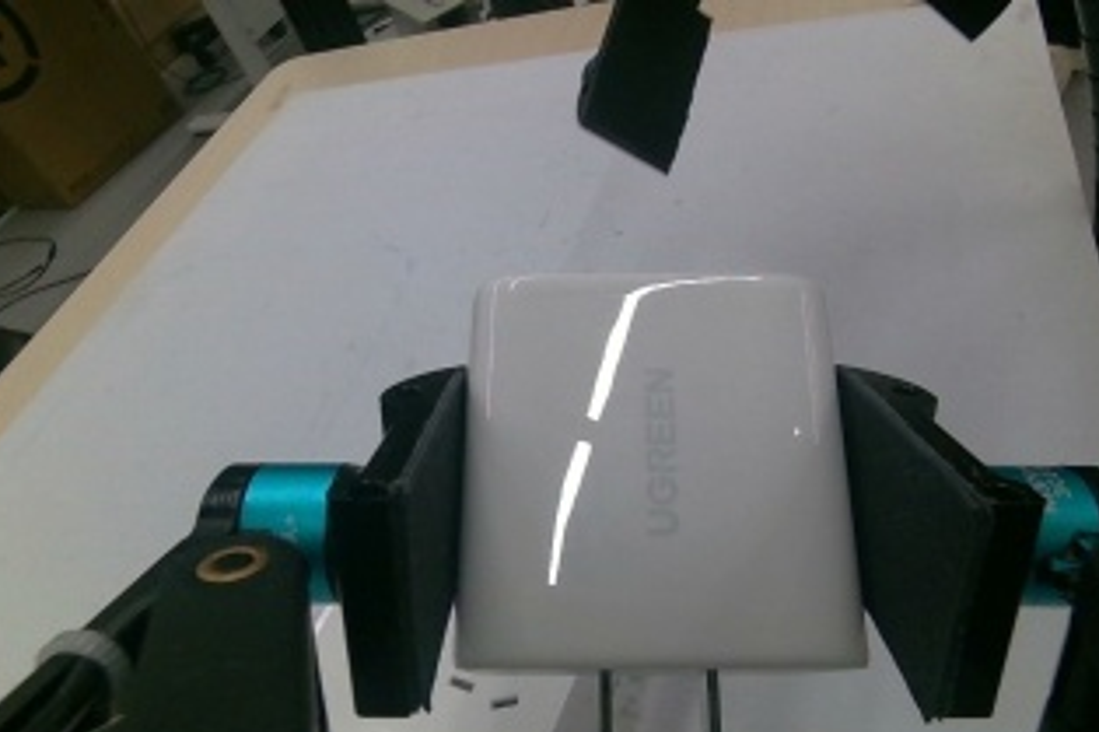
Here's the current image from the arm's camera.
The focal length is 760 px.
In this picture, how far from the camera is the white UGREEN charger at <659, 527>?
About 9.7 centimeters.
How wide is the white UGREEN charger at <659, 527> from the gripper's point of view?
That'd be about 5.0 centimeters.
